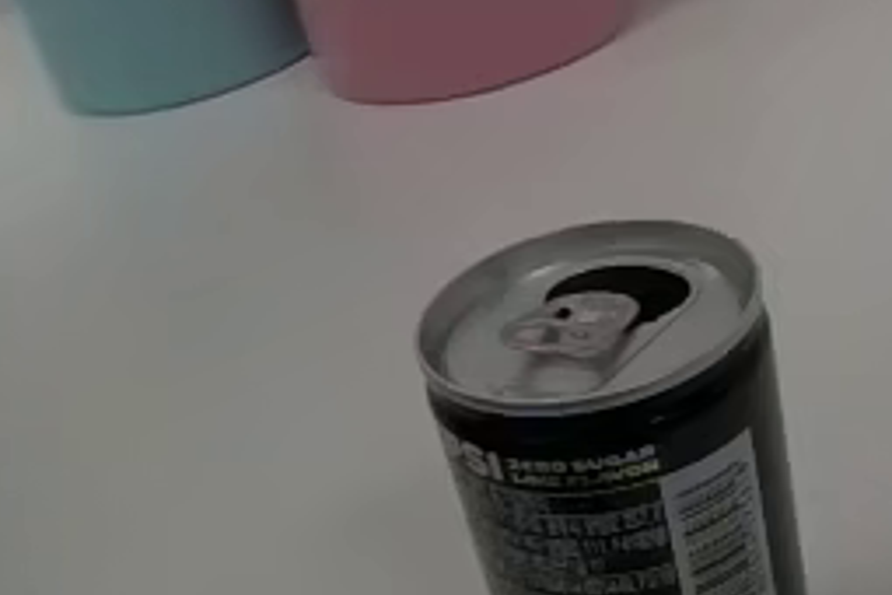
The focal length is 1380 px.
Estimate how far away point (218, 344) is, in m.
0.45
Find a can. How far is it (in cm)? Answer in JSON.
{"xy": [613, 449], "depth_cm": 18.7}
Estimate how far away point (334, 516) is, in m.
0.35
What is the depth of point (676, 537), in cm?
19.7
